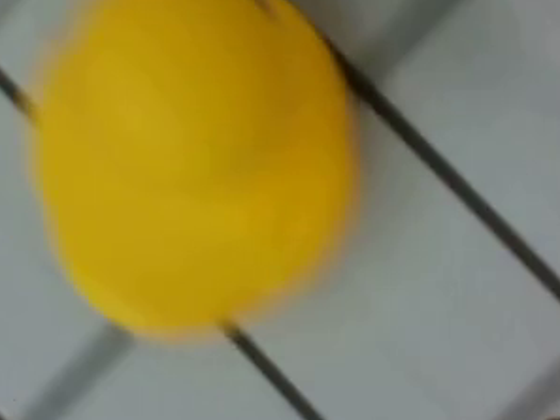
From where the picture was taken, point (206, 51) is about 140 mm away.
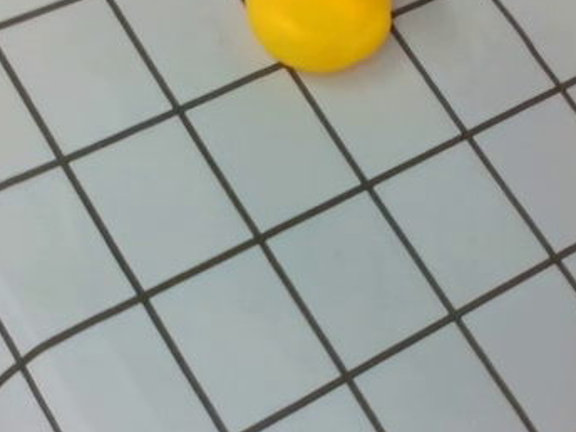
From where the picture was taken, point (101, 375) is about 268 mm away.
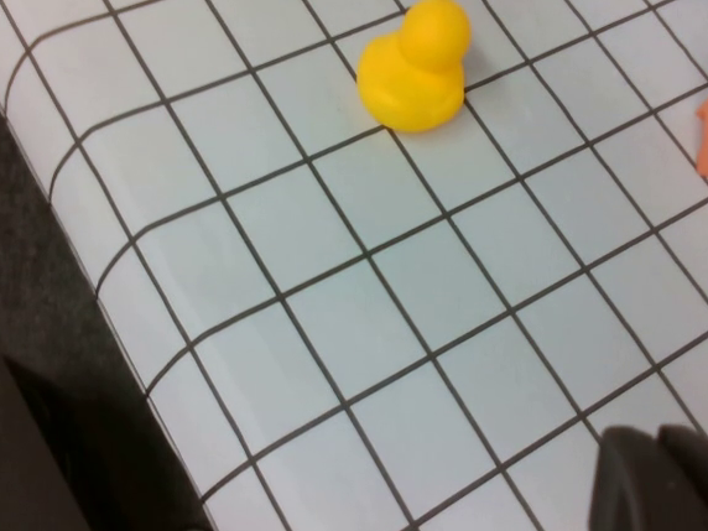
From where the picture was taken, the duck seen at (415, 61) is about 305 mm away.
